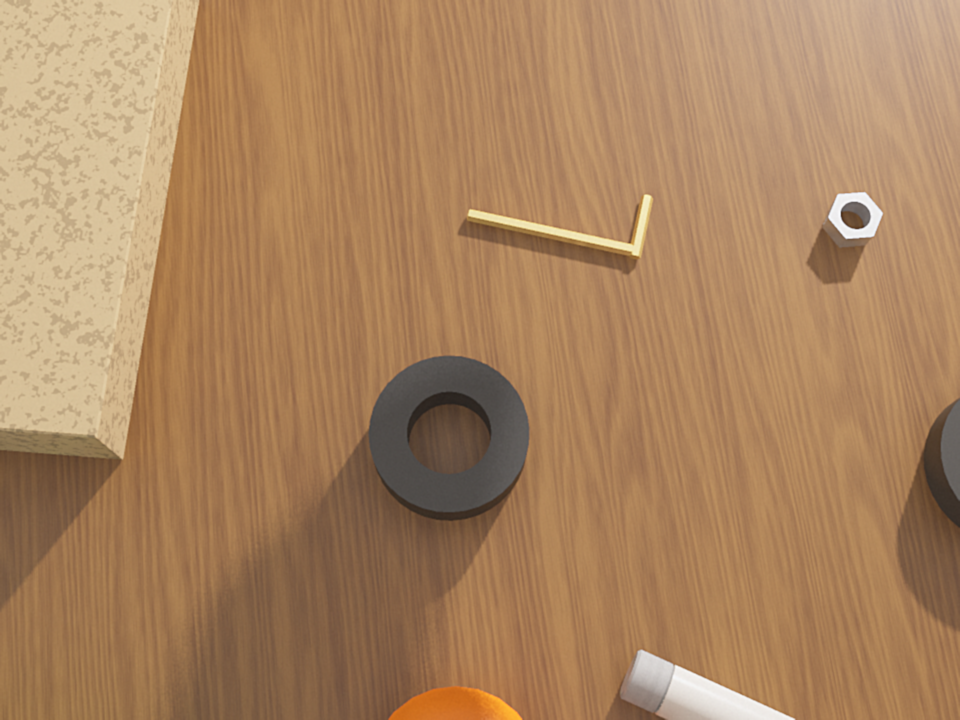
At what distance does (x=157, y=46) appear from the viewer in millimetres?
502

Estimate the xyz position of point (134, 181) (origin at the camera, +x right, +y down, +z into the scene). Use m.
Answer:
(-0.133, -0.069, 0.485)

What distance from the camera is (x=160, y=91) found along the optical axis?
502mm

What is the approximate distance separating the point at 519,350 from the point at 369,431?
0.236ft

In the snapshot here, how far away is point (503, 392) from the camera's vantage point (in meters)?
0.481

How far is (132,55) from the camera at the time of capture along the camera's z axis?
50.1 cm

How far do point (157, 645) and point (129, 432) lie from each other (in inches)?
3.28

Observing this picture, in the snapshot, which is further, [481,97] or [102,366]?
[481,97]

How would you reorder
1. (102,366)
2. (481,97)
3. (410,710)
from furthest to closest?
(481,97) → (102,366) → (410,710)

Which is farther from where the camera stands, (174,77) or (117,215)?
(174,77)

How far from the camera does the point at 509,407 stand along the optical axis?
480 millimetres

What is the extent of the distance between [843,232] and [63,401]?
0.311 m

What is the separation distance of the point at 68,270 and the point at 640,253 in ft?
0.736

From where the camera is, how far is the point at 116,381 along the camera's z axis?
0.475 metres

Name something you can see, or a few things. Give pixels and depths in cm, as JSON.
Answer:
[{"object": "hex key", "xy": [573, 236], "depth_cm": 51.6}, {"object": "nut", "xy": [860, 209], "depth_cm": 52.1}]

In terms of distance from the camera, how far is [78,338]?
18.36 inches

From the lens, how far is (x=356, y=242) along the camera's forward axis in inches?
20.44

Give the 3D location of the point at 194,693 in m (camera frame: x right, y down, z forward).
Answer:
(-0.105, 0.123, 0.466)
